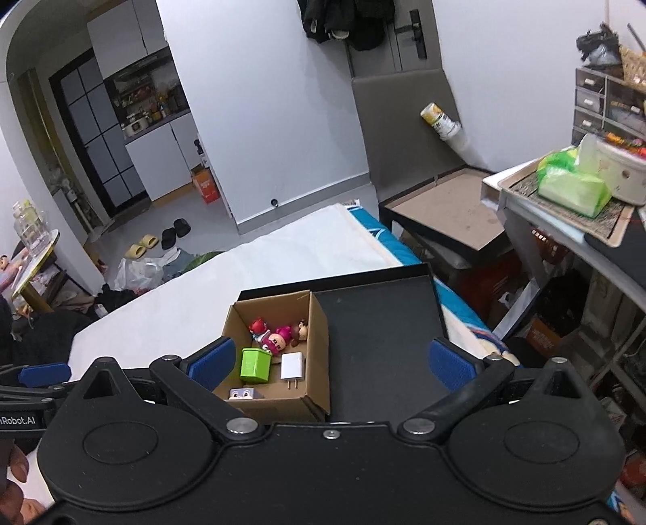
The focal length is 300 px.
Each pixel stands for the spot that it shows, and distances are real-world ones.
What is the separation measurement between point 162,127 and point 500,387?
2.988 meters

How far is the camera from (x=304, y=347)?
520 mm

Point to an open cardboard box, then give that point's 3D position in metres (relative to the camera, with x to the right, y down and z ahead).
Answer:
(319, 335), at (-0.020, 0.108, 0.470)

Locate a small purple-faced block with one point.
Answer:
(241,394)

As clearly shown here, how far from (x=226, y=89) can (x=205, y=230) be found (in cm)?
99.9

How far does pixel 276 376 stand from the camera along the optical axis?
1.586 feet

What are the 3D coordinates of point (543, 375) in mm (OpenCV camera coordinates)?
(63, 32, 70)

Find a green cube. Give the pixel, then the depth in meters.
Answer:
[255, 366], 0.459 meters

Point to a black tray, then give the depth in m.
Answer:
[376,335], 0.517 m

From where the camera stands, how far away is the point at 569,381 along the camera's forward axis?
66 mm

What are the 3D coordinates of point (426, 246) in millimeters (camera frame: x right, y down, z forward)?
(238, -55, 731)

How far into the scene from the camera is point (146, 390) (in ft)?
0.250

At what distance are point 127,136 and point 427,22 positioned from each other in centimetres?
272.3

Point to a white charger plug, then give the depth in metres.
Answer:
(292,366), 0.471 metres

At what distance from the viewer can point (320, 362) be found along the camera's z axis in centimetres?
43.5

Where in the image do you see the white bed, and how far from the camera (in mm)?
(226, 291), 707 mm

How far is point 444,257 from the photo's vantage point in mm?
653

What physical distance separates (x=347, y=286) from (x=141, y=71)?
3.139 meters

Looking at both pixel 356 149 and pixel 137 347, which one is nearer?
pixel 137 347

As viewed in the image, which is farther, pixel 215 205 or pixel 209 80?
pixel 215 205

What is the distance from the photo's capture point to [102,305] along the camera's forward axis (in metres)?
1.483

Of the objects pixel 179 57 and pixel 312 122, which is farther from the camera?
pixel 312 122

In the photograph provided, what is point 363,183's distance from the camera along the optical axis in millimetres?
1955
